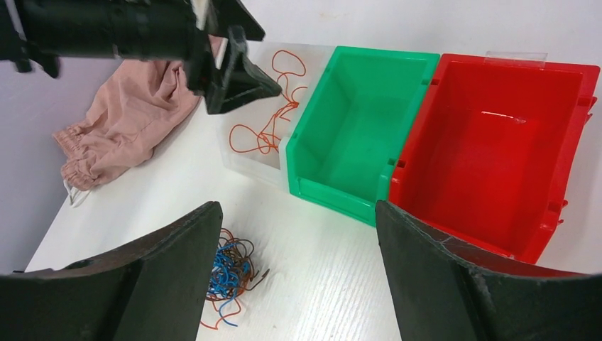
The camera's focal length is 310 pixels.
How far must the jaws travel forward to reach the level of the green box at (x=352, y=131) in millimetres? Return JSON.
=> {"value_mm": 214}
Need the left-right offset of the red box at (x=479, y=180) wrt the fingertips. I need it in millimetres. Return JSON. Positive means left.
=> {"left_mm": -188}
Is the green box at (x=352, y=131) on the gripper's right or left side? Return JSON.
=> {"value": "right"}
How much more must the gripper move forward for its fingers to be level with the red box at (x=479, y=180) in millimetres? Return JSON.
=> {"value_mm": 110}
